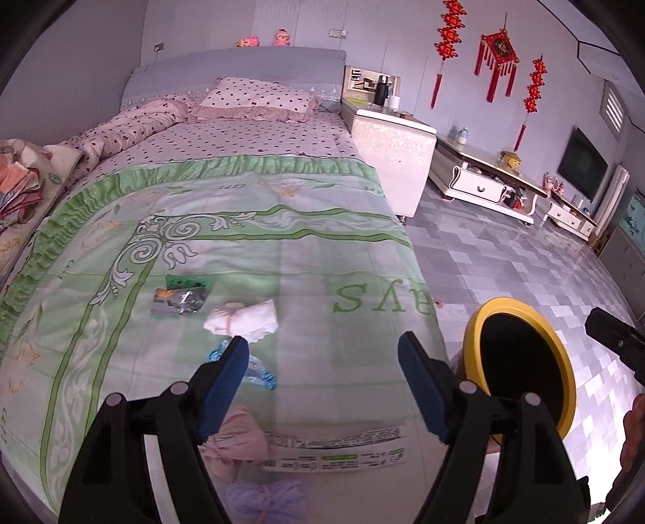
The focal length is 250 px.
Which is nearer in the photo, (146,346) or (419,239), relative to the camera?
(146,346)

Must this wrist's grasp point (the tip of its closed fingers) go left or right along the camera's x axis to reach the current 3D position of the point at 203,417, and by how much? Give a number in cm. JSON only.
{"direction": "left", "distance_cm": 3.7}

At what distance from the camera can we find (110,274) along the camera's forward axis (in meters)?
0.32

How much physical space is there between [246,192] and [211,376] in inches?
20.76

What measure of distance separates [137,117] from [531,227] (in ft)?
11.96

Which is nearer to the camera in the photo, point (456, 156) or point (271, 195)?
point (271, 195)

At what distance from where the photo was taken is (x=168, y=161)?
69.0cm

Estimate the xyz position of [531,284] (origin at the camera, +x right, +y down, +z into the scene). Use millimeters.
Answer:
(1415, 67, 1232)

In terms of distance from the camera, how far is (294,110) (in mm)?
1244

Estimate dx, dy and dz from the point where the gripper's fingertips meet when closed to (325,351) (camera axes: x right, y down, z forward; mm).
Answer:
(4, 53, 145)

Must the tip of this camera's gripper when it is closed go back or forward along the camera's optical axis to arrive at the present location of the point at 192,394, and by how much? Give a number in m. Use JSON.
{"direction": "back", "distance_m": 0.064}

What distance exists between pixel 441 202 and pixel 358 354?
1.91 metres

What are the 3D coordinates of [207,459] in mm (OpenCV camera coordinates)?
(-107, 171, 164)

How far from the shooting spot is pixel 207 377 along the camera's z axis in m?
0.08

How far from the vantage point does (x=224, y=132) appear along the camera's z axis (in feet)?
3.46

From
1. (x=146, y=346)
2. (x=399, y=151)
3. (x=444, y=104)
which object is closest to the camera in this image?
(x=146, y=346)

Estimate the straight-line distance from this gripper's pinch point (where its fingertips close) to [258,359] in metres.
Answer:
0.15

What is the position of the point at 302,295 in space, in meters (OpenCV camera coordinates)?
(-0.028, 0.028, 0.334)

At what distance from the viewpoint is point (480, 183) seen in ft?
5.55

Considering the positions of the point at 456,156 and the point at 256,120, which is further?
the point at 456,156

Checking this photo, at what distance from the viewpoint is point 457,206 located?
1.82 metres

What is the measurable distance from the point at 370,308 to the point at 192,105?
1748 millimetres

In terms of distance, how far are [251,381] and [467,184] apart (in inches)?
83.86

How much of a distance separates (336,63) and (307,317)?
2.04 metres

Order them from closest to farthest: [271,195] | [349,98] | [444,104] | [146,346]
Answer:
[146,346] → [271,195] → [349,98] → [444,104]

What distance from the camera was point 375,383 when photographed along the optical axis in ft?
0.82

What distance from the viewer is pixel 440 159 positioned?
1.85 metres
